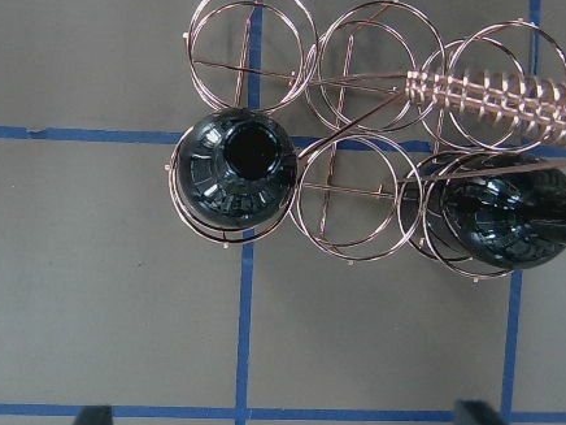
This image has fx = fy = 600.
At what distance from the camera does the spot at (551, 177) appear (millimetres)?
363 millimeters
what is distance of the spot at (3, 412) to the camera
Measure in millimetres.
508 millimeters
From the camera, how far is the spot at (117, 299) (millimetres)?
508 millimeters
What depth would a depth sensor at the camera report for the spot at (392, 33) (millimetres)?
464 millimeters
